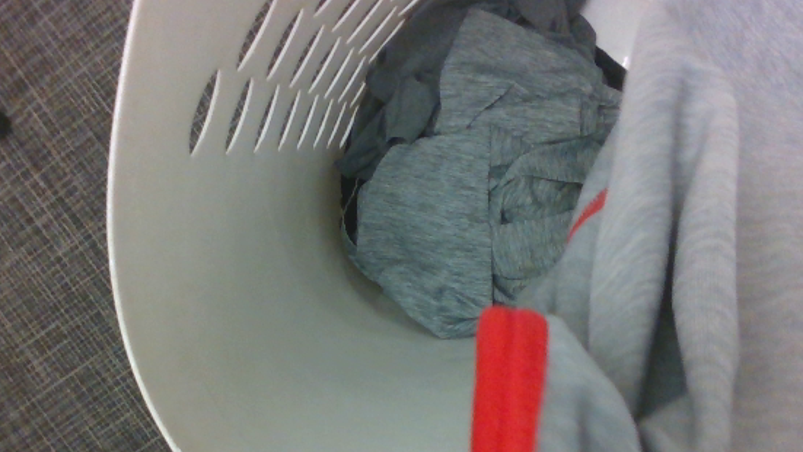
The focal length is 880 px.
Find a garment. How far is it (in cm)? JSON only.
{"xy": [464, 210], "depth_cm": 82.1}
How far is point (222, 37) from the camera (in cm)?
45.0
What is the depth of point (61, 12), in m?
1.010
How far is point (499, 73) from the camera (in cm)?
80.3
